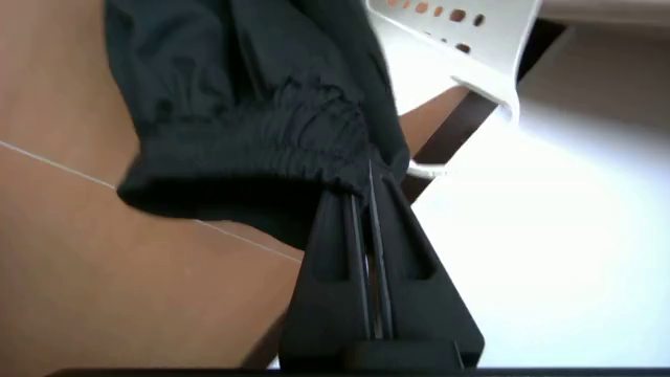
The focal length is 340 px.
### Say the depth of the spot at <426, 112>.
0.756m.

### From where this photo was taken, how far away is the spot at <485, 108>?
0.716m.

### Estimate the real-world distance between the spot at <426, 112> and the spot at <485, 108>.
0.121m.

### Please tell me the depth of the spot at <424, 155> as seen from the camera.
0.785m.

